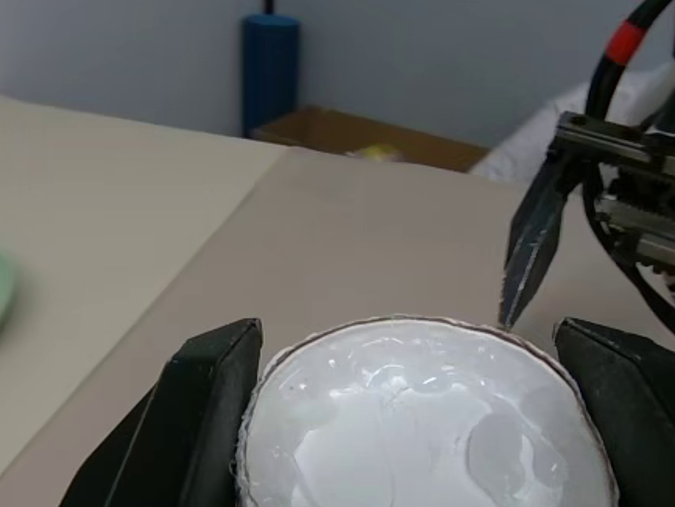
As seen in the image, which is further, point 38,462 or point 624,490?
point 38,462

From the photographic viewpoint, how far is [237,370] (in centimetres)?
8.8

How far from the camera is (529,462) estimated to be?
0.08 meters

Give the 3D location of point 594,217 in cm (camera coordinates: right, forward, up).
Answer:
(9.2, 21.8, 1.3)

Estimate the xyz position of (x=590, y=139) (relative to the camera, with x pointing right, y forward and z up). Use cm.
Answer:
(8.2, 19.9, 3.7)

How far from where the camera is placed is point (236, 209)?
58.9 centimetres

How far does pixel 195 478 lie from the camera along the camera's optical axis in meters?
0.06

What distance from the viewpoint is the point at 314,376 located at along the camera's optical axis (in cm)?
9.1

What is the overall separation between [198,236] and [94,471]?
0.49 metres

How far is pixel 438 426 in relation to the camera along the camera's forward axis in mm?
83

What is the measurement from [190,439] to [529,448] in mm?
44

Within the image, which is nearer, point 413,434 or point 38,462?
point 413,434

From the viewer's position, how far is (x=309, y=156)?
0.71 meters

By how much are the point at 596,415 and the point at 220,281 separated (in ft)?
1.38

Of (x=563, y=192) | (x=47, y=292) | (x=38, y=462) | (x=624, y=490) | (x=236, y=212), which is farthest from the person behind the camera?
(x=236, y=212)

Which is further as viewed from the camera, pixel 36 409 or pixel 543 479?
pixel 36 409

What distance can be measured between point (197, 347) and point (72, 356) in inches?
13.72

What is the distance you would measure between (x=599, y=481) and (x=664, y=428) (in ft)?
0.04

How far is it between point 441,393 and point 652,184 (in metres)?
0.15

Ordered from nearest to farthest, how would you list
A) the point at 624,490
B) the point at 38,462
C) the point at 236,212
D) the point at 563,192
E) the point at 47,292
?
the point at 624,490
the point at 563,192
the point at 38,462
the point at 47,292
the point at 236,212

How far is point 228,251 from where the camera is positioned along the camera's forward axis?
52.2 centimetres

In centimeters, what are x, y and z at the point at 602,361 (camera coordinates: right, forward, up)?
(3.7, 8.4, -1.5)

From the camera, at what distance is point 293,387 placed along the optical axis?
0.290 feet
